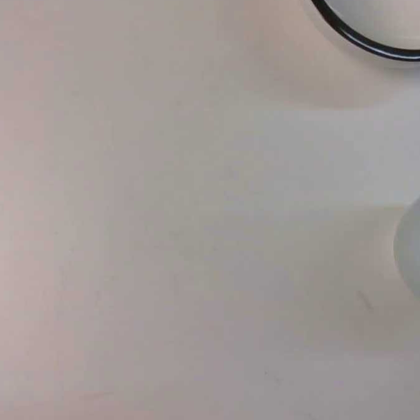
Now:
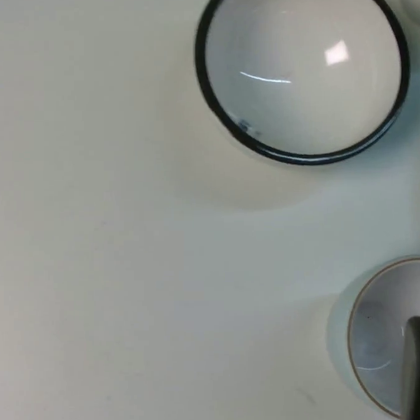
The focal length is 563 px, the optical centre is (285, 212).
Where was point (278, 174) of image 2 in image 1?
[359, 73]
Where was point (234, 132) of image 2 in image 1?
[325, 14]
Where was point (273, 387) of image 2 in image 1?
[335, 288]
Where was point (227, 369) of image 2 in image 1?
[291, 265]
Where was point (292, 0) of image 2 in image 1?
out of view
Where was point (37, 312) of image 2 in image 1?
[109, 189]
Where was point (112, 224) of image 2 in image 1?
[186, 108]
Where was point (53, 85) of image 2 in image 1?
out of view
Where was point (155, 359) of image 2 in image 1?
[221, 247]
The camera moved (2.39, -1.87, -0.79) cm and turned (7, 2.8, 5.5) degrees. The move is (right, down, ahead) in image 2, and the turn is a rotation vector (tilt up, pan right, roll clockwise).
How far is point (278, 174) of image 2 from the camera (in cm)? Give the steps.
Same point in image 1: (359, 73)
Lens distortion: small
Without the rotation = (359, 73) rotated by (-7, -2.8, -5.5) degrees = (320, 140)
Parallax in x = 320 - 278 = 42 px
Pixels from centre = 320 - 285 = 35 px
Depth = (focal length * move right - pixels from centre * move ahead) / parallax = (563 * 2.39 - 35 * (-0.79)) / 42 = (1345.57 - (-27.65)) / 42 = 1373.22 / 42 = 32.7 cm
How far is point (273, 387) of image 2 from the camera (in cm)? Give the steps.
Same point in image 1: (335, 288)
Lens distortion: small
Without the rotation = (335, 288) rotated by (-7, -2.8, -5.5) degrees = (319, 355)
Parallax in x = 319 - 273 = 46 px
Pixels from centre = 319 - 285 = 34 px
Depth = (focal length * move right - pixels from centre * move ahead) / parallax = (563 * 2.39 - 34 * (-0.79)) / 46 = (1345.57 - (-26.86)) / 46 = 1372.43 / 46 = 29.8 cm
